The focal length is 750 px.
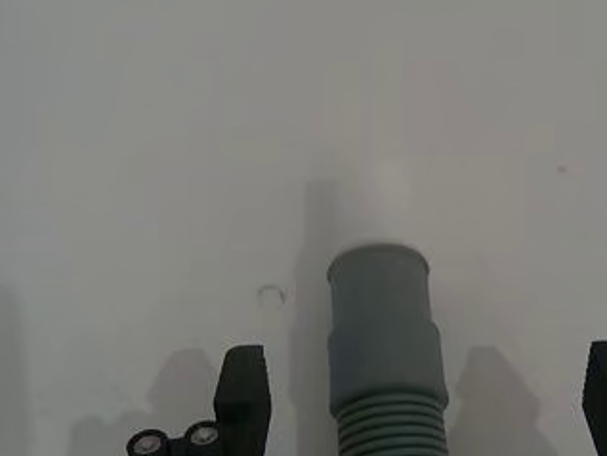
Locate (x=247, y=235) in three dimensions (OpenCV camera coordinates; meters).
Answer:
(-0.015, 0.002, 0.208)

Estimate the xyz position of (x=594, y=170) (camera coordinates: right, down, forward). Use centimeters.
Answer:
(8.6, -1.7, 21.4)

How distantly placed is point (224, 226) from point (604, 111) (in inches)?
4.73

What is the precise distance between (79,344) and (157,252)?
31 mm

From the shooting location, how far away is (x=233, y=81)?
228 mm

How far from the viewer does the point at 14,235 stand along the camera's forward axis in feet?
0.680

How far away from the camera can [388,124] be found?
0.221m

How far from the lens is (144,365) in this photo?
19.3 centimetres

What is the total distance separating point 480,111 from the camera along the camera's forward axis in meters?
0.223

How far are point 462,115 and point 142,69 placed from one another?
9.5cm

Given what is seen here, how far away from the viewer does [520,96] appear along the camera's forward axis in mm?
226

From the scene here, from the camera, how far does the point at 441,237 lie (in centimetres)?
20.3

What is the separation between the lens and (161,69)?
0.229m

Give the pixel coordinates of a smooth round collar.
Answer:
[378, 317]

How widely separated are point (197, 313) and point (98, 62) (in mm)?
83
